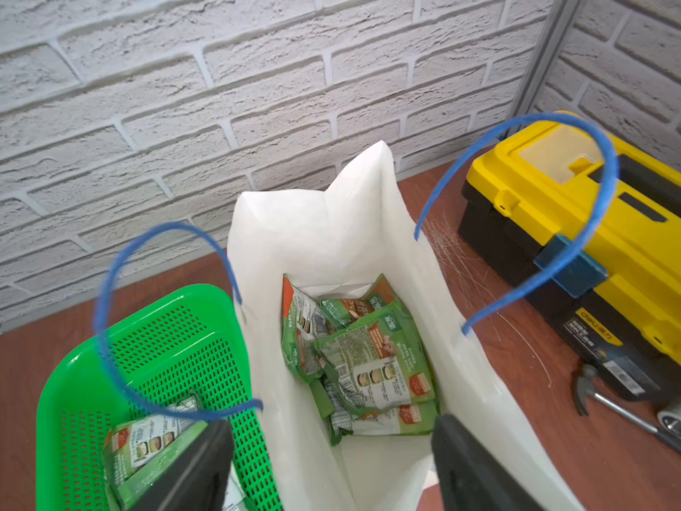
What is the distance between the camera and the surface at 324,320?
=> 36.7 centimetres
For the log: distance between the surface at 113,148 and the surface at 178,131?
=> 9.2 centimetres
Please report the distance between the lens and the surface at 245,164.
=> 50.4 centimetres
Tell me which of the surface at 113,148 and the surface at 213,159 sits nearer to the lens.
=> the surface at 113,148
